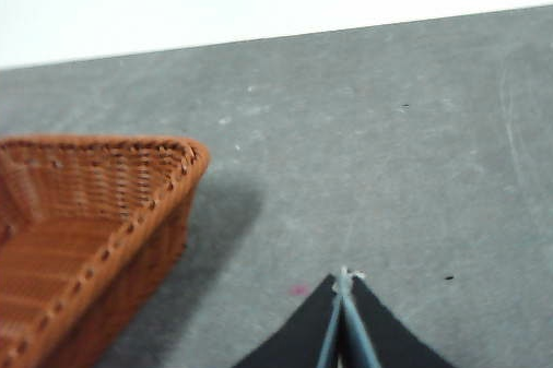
Operator: Checking alignment with the basket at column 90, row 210: does the arm go left or right?
Robot: Left.
Operator: find the forward offset of the basket from the fingertips along the approach axis
A rough figure will do.
Robot: 0.22 metres.
